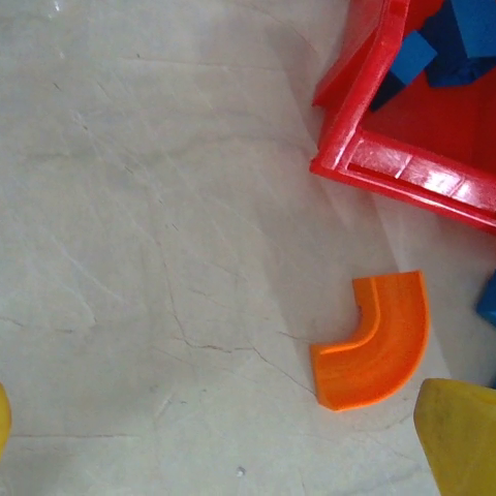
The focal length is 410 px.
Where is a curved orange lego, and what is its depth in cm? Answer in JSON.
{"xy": [360, 371], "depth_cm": 20.9}
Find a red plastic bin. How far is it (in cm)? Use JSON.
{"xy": [460, 147], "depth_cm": 25.5}
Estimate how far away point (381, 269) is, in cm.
23.4
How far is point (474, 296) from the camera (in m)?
0.24
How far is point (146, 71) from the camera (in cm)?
22.7
